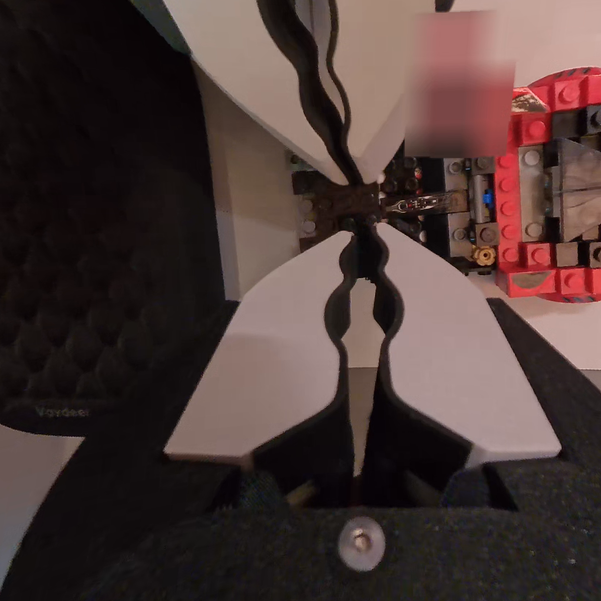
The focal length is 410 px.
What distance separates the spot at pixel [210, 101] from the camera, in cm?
16.5 cm
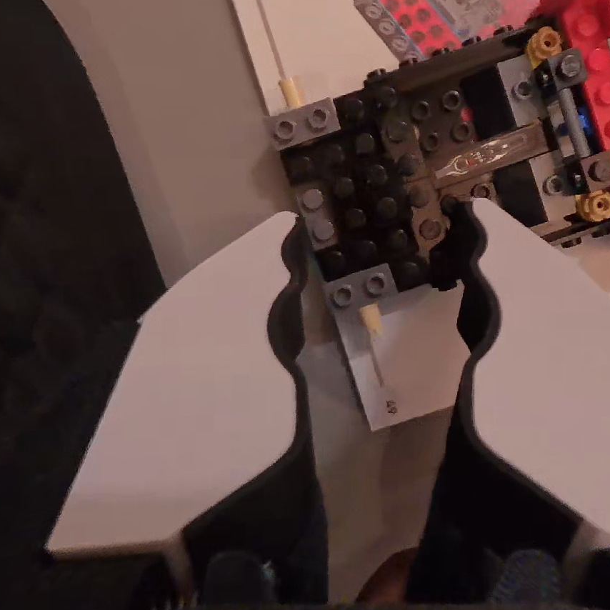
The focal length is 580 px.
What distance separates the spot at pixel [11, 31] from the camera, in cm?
14.3 cm
